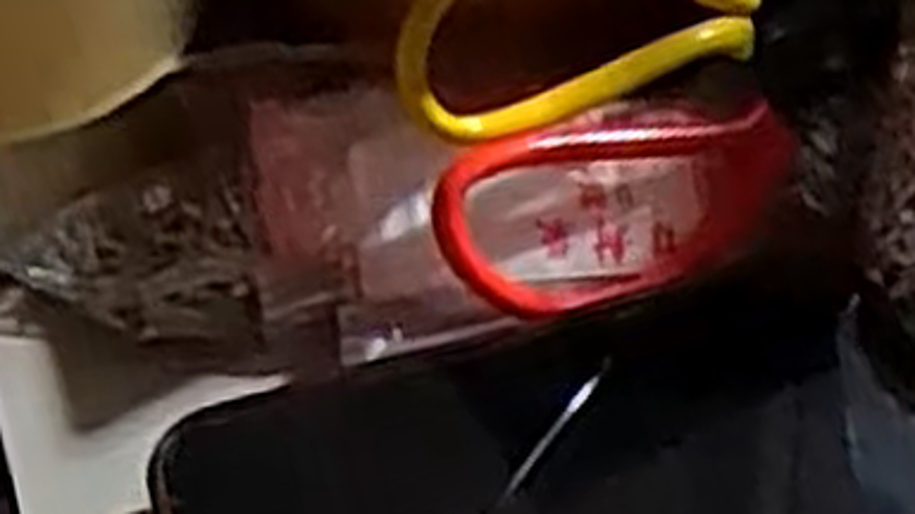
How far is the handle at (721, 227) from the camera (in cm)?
42.8
